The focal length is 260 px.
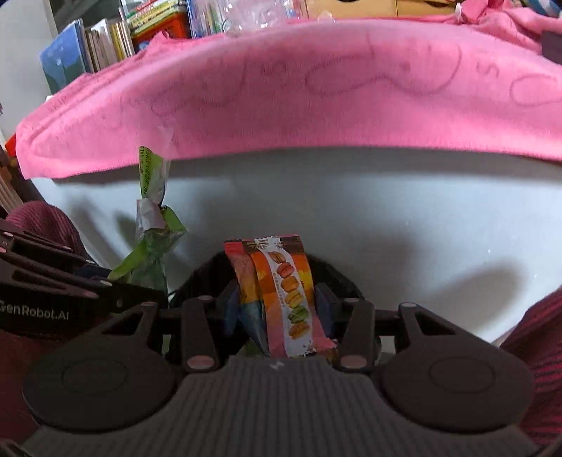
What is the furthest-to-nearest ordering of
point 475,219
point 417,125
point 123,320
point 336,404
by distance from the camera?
point 475,219, point 417,125, point 123,320, point 336,404

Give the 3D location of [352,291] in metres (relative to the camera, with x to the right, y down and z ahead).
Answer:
(0.088, 0.079, 0.295)

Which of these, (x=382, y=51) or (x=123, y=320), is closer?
(x=123, y=320)

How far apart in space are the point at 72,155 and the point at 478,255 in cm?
54.9

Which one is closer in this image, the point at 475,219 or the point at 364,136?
the point at 364,136

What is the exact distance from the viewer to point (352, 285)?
11.79 inches

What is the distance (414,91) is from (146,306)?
17.6 cm

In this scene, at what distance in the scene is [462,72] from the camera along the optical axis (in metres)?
0.107

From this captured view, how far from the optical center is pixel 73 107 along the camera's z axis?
1.202 ft

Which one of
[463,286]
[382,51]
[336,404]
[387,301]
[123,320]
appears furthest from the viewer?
[387,301]

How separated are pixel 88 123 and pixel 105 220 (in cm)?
32.5

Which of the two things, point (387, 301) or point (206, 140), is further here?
point (387, 301)

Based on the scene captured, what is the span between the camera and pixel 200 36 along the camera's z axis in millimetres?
643

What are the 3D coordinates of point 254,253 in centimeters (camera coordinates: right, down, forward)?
(-1.4, 1.7, 15.4)

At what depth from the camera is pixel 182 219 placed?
0.382m

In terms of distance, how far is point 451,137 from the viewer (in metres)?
0.136

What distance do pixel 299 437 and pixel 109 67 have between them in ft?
2.611

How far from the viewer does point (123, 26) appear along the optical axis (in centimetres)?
57.0

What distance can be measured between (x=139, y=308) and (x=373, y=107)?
16.3 centimetres

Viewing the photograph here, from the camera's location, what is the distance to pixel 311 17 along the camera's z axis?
54.7 cm

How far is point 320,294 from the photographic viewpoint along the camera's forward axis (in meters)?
0.123

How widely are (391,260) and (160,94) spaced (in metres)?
0.312

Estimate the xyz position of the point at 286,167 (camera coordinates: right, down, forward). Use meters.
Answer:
(0.008, -0.058, 0.261)
